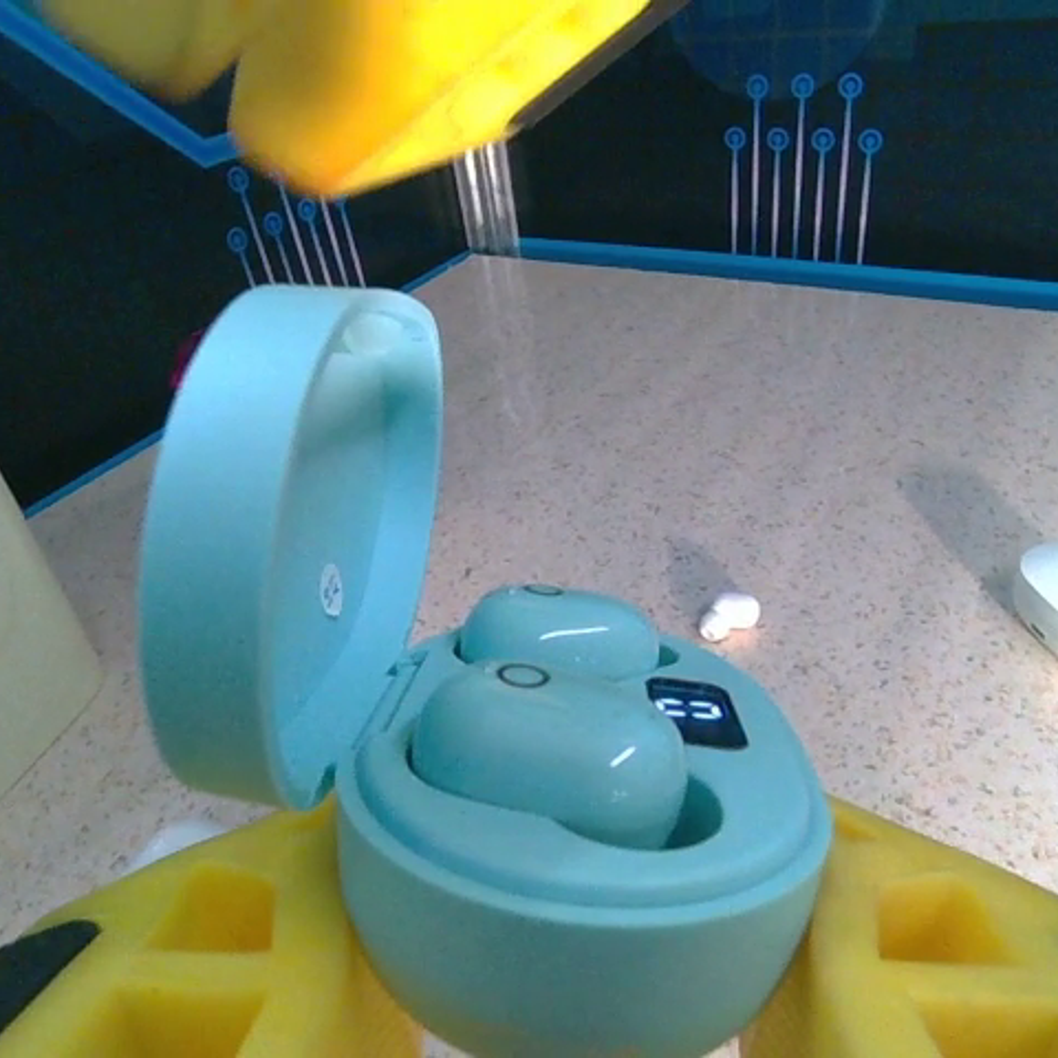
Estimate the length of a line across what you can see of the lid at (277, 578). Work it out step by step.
True size ~ 3.6 cm
Edge pixels: (237, 797), (332, 290)
Apparent size = sqrt((332 - 237)**2 + (797 - 290)**2) = 516 px
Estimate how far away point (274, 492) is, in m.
0.05
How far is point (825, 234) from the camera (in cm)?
71.1
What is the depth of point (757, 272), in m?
0.73
